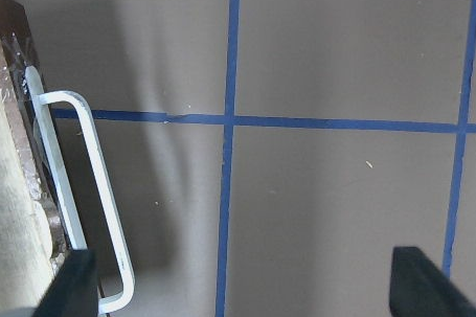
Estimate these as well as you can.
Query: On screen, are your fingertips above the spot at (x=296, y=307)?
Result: yes
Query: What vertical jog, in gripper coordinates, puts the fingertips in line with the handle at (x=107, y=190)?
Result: 0.050 meters down
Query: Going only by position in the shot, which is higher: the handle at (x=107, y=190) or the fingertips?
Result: the handle at (x=107, y=190)
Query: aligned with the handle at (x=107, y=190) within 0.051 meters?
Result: no
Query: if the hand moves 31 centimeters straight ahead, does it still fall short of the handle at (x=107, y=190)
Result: no
